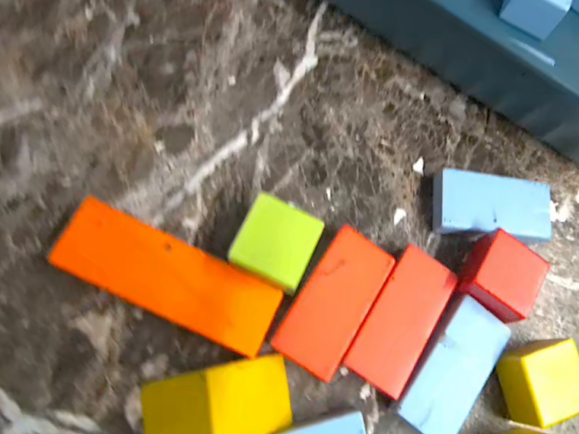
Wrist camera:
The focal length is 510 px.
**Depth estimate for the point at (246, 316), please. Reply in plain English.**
Roughly 8.8 in.

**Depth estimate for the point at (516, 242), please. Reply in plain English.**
Roughly 8.7 in.

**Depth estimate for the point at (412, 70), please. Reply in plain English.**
Roughly 10.7 in.

